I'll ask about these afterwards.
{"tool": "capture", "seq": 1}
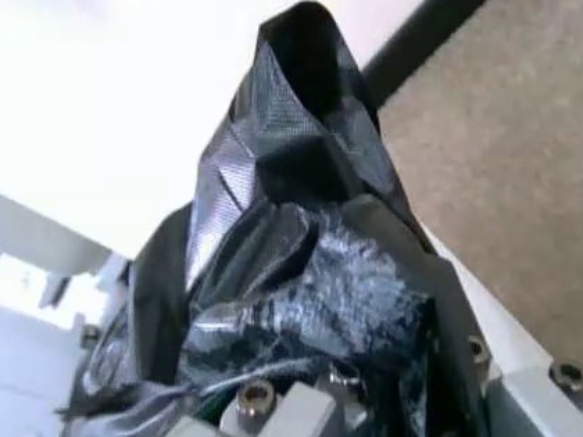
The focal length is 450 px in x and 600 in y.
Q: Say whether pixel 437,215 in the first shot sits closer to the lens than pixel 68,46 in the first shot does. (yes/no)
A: yes
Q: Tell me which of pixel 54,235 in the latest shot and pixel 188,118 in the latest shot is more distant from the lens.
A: pixel 54,235 in the latest shot
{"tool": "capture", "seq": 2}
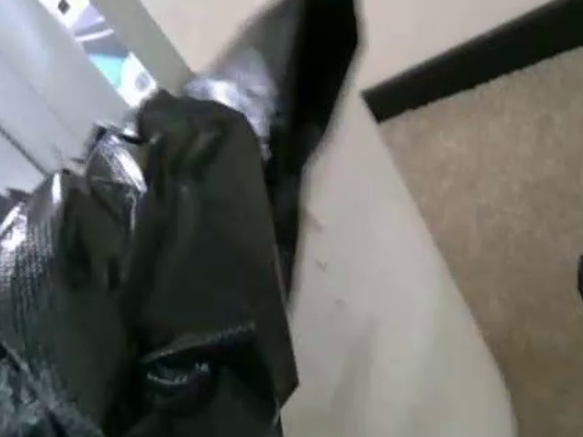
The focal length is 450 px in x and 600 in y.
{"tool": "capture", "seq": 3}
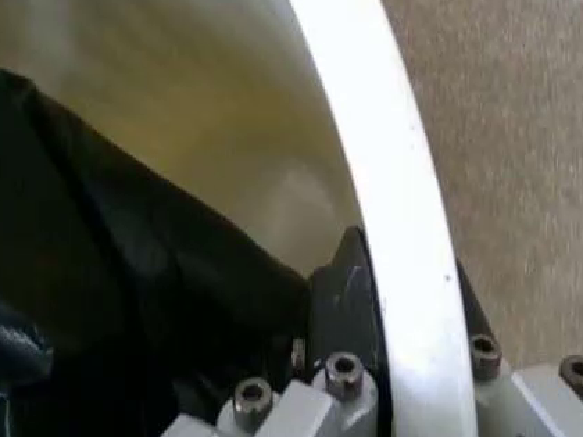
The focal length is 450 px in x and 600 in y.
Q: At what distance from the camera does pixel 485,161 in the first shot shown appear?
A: 18.2 inches
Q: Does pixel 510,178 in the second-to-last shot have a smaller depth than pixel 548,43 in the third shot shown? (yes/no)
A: no
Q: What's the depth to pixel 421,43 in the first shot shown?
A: 22.3 inches
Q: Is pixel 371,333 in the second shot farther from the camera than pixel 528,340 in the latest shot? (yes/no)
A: no
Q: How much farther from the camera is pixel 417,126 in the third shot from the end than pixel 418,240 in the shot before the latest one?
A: 11.4 inches
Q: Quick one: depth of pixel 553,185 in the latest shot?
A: 12.9 inches
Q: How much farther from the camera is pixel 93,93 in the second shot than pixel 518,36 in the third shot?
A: 40.6 inches
